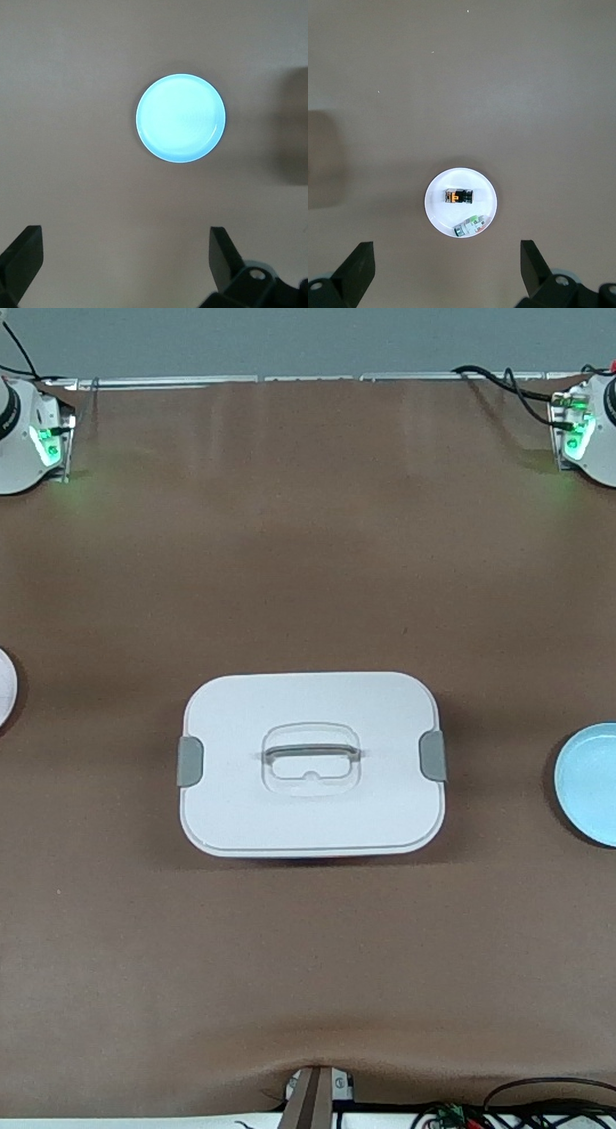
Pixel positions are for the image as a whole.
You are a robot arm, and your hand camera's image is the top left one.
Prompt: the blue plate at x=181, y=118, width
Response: 0.188 meters

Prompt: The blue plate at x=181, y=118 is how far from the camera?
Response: 0.607 meters

